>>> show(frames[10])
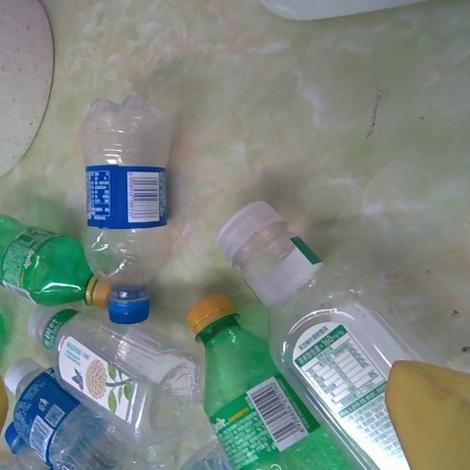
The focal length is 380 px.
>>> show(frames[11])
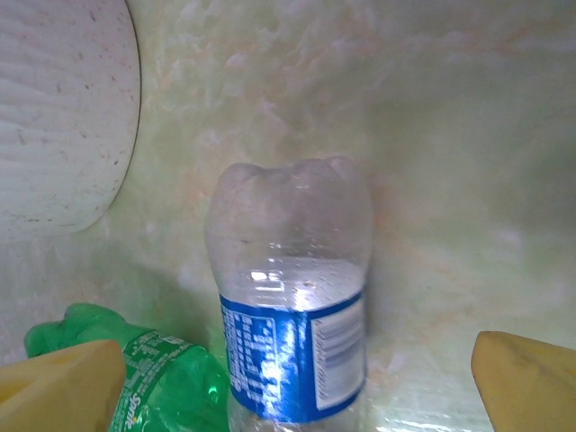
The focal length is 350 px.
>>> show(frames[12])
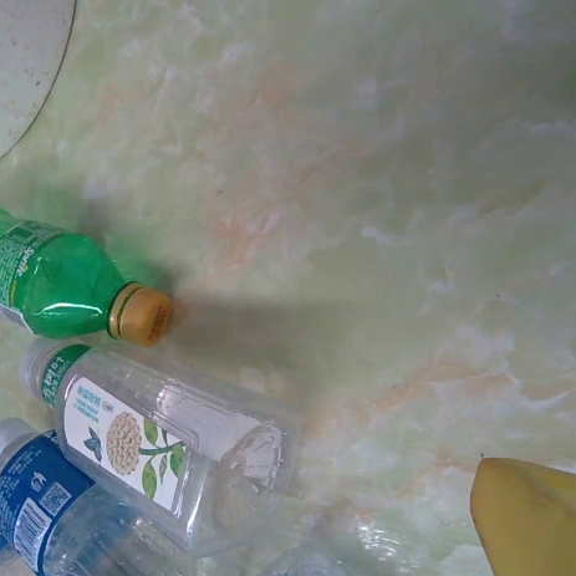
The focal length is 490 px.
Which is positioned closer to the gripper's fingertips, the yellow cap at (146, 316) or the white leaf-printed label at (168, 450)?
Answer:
The white leaf-printed label.
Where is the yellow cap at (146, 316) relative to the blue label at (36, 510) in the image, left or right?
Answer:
Right.
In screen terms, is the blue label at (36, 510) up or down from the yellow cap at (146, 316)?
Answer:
Down.
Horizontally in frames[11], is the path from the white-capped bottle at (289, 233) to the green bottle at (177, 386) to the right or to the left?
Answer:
Left.
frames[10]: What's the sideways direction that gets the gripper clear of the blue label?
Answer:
Right.
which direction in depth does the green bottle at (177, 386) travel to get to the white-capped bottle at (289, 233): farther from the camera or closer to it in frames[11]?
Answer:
Closer.
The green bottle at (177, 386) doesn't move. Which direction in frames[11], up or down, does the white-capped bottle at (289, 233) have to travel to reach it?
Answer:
Down.
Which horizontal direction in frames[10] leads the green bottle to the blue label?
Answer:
Right.
